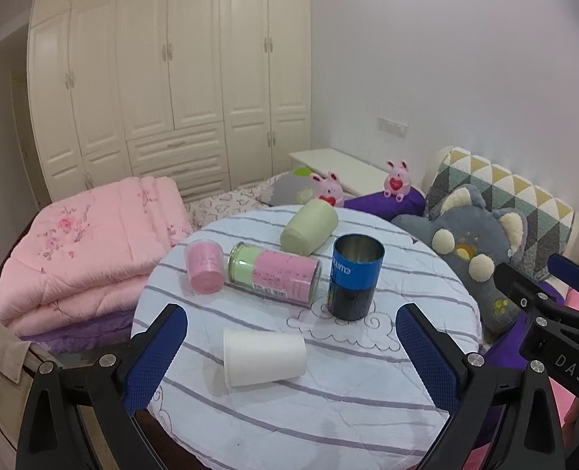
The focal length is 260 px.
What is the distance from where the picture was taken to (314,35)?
5.461 feet

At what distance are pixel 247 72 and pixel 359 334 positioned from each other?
2012 millimetres

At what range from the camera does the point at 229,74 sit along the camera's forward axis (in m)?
1.64

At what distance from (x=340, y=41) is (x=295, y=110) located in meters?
0.75

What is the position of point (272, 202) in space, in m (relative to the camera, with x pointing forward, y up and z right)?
(1.467, 0.189, -0.099)

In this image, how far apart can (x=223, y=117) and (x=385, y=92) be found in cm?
121.4

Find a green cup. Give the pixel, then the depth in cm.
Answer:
(310, 227), 44.5 cm

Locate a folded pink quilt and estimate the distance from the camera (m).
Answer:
(84, 250), 0.717 m

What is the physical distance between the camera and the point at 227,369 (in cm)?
21.9

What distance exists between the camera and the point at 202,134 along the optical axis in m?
1.80

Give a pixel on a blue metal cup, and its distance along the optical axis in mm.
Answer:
(354, 277), 294 mm

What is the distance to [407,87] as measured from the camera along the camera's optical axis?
1.16m

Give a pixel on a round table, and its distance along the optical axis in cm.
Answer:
(337, 416), 22.3 cm

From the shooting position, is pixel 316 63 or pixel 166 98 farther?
pixel 316 63

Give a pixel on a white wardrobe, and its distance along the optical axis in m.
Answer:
(171, 77), 1.454 m

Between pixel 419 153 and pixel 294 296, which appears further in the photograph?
pixel 419 153

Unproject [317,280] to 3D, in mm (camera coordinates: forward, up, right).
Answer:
(374, -67, 41)

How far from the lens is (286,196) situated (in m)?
1.38

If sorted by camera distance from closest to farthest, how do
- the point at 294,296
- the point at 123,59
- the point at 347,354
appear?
1. the point at 347,354
2. the point at 294,296
3. the point at 123,59

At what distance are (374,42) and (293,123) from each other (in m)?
1.04

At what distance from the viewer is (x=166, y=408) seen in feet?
0.72

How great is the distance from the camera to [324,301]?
375mm

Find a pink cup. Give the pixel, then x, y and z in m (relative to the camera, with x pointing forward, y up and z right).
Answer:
[204,267], at (0.368, -0.049, -0.127)
